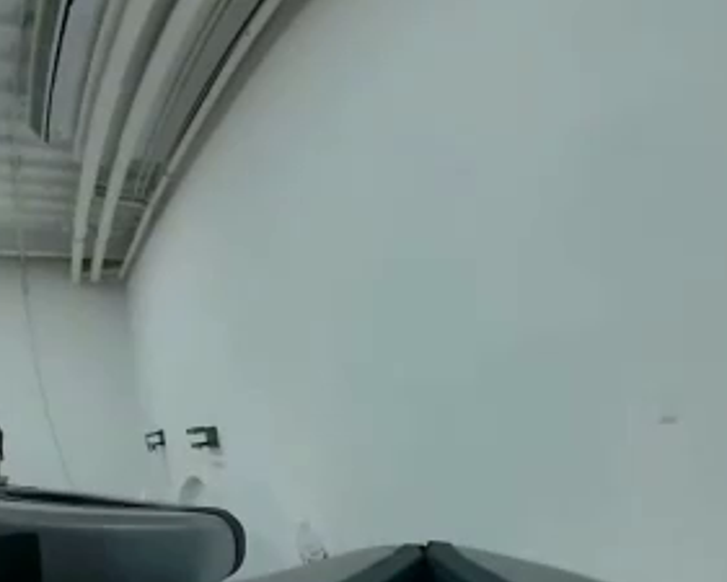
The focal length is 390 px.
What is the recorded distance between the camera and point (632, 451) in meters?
0.436

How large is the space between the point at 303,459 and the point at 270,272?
0.610 metres

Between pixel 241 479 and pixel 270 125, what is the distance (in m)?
1.369

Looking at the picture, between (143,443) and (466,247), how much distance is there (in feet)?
12.279

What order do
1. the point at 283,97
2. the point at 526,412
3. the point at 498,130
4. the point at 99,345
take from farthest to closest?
1. the point at 99,345
2. the point at 283,97
3. the point at 498,130
4. the point at 526,412

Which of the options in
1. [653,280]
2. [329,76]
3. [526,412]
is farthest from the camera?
[329,76]

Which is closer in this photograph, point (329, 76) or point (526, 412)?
point (526, 412)

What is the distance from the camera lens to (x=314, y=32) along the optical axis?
1.273m

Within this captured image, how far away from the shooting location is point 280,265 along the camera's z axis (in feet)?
4.154

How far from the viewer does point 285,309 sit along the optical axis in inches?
47.87

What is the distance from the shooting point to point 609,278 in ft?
1.642

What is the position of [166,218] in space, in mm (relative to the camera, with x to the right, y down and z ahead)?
(-1334, -509, 2619)

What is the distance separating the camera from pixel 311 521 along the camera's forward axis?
1.059 metres

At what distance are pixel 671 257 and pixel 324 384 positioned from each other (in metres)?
0.848

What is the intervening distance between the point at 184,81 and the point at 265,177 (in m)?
1.006

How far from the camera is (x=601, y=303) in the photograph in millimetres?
505

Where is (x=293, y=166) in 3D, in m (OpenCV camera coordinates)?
(-0.225, -0.394, 1.255)

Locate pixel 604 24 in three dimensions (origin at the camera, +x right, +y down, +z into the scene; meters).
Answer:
(0.373, -0.463, 0.525)

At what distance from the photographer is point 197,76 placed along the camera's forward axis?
1892 mm

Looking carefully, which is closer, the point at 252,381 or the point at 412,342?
the point at 412,342

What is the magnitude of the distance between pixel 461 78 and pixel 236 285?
3.676 feet

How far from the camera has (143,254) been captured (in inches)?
128.45

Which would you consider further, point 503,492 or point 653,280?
point 503,492
